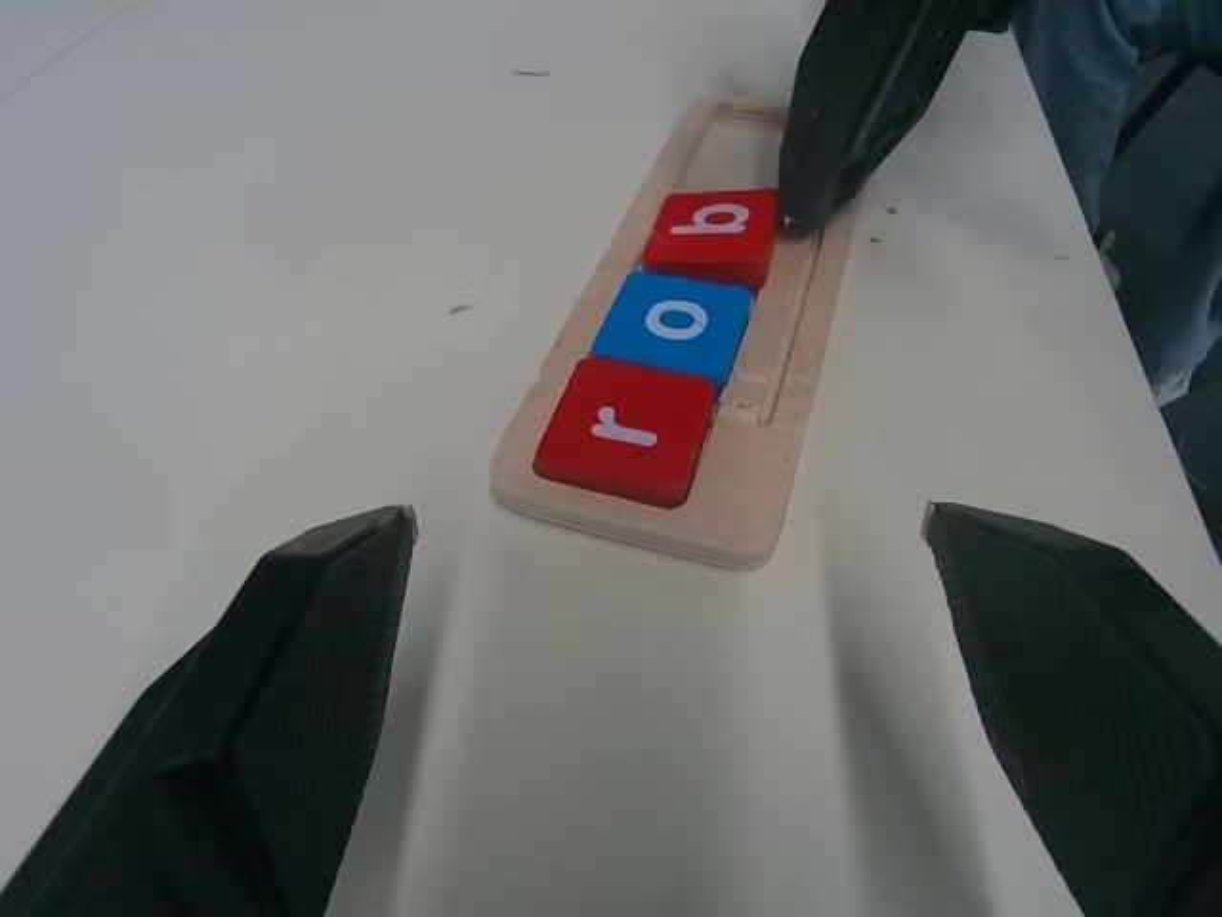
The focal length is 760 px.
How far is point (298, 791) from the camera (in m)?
0.07
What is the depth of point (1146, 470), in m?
0.15
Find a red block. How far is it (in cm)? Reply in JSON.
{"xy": [631, 425], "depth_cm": 15.1}
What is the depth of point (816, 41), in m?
0.18
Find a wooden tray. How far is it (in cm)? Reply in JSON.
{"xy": [722, 148], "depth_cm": 23.0}
